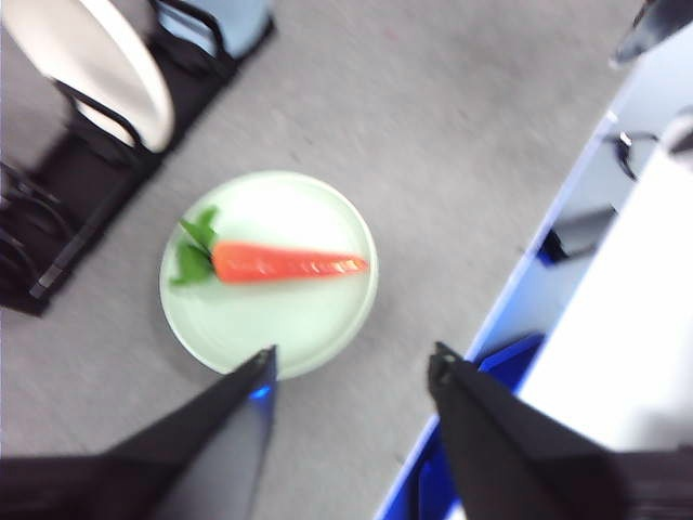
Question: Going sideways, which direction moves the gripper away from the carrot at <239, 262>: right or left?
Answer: right

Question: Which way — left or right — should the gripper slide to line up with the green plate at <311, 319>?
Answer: left

